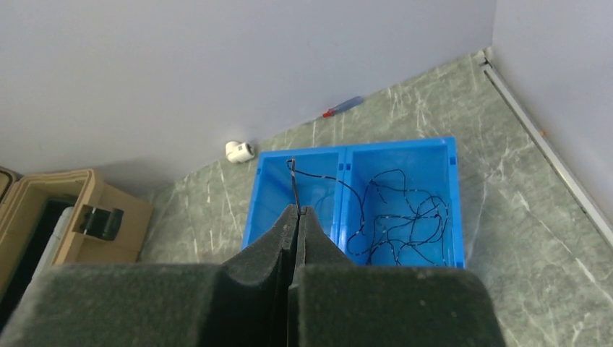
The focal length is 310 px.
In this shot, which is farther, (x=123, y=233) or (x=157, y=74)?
(x=123, y=233)

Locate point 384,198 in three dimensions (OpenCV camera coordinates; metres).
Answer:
(0.123, 0.045, 0.531)

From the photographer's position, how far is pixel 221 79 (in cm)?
54.7

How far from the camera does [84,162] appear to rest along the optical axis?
0.661 m

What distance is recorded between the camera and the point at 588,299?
0.389 meters

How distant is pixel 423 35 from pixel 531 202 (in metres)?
0.324

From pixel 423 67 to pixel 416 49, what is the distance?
52 mm

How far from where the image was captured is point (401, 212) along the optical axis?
1.680 ft

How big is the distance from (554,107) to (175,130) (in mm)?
662

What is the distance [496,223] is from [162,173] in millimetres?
688

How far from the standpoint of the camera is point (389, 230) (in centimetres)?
50.7

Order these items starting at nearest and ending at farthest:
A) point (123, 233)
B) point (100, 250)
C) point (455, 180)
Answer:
point (455, 180), point (100, 250), point (123, 233)

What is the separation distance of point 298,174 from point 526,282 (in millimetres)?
378

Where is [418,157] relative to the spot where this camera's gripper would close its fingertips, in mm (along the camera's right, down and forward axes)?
(162, -39, 311)

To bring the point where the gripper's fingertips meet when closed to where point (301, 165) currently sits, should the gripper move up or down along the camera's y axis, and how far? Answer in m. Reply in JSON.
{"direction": "up", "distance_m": 0.030}

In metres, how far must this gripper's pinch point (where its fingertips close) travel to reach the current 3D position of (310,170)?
0.397

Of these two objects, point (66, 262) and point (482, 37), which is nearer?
point (66, 262)

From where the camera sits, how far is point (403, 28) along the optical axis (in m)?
0.526

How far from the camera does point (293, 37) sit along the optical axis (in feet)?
1.655

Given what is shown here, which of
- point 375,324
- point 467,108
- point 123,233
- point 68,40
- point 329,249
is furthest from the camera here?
point 123,233

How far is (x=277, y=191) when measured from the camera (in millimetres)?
562

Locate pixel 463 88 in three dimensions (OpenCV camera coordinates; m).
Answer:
(0.276, -0.153, 0.571)

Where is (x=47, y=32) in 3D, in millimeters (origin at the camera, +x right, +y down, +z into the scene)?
(-364, -191, 427)

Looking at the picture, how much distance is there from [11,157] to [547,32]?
3.116 ft

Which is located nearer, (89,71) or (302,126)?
(89,71)

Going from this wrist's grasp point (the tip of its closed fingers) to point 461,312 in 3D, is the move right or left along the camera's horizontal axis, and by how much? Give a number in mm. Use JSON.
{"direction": "right", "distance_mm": 20}

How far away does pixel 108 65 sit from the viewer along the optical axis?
19.08 inches
